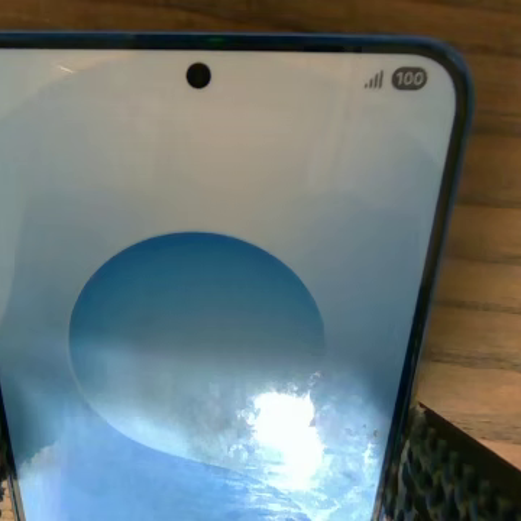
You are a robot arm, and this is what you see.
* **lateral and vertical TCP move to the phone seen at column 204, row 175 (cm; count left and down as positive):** -0.1, -5.3
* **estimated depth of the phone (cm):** 7.0
